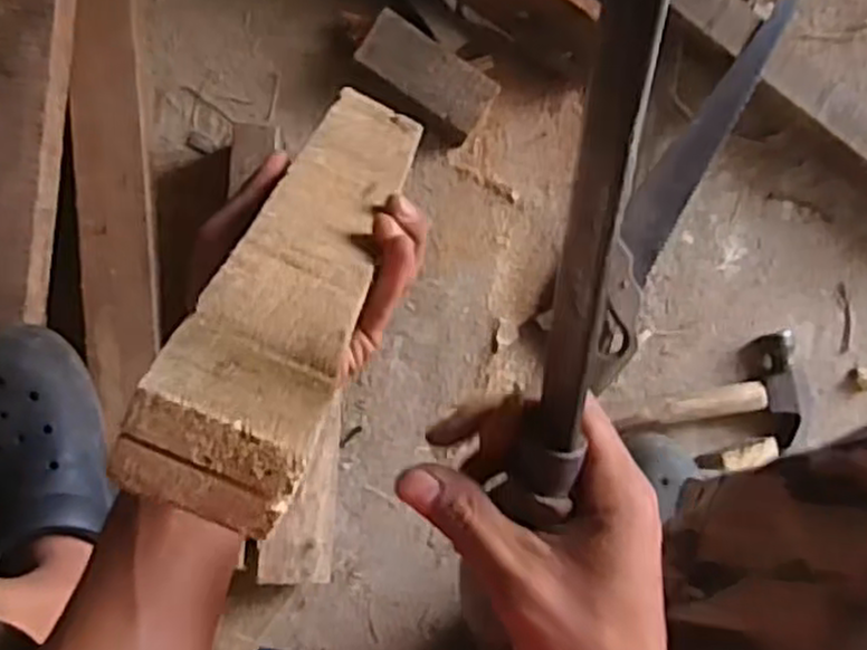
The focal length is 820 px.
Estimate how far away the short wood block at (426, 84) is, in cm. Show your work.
Edges: (362, 40), (482, 121)
Actual size: about 13.5 cm
Size in pixels = sqrt((482 - 362)^2 + (121 - 40)^2) = 145 px
Depth = focal length * actual size / size in pixels = 820 * 13.5 / 145 = 76.3 cm
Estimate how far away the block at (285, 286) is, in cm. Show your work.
Edges: (368, 96), (188, 511)
Actual size: about 21.2 cm
Size in pixels = sqrt((368 - 188)^2 + (511 - 96)^2) = 452 px
Depth = focal length * actual size / size in pixels = 820 * 21.2 / 452 = 38.5 cm
